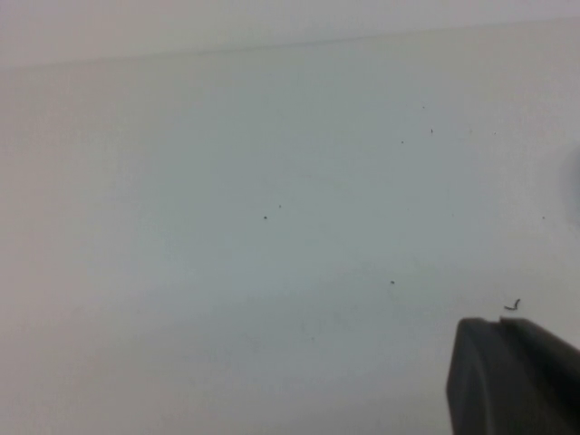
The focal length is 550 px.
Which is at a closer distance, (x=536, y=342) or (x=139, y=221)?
(x=536, y=342)

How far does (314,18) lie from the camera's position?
1.829 ft

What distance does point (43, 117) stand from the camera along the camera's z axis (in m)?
0.49

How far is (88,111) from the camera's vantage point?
491 mm

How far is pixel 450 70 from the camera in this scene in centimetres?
51.0

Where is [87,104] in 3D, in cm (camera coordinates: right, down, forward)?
(-18.4, -10.7, 50.1)

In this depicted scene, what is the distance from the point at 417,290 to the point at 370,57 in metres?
0.30

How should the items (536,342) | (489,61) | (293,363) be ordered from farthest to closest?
1. (489,61)
2. (293,363)
3. (536,342)

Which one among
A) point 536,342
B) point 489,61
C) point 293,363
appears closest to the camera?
point 536,342

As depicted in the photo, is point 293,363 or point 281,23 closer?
point 293,363

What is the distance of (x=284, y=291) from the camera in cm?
31.8

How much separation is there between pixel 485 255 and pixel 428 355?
0.08 meters

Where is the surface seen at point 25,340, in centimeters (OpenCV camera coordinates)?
(-14.5, 6.4, 30.3)

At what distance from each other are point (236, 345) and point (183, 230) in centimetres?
10.3

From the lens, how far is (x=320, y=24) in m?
0.56

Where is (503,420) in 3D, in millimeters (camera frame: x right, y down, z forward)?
(30, 28, 78)

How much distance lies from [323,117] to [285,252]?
0.534 ft

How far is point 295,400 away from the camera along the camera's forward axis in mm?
265

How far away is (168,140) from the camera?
0.45 m

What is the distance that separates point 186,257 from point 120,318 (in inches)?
2.19

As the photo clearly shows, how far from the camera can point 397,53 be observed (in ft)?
1.78

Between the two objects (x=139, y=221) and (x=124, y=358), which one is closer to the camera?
(x=124, y=358)

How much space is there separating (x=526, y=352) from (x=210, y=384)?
0.20 m
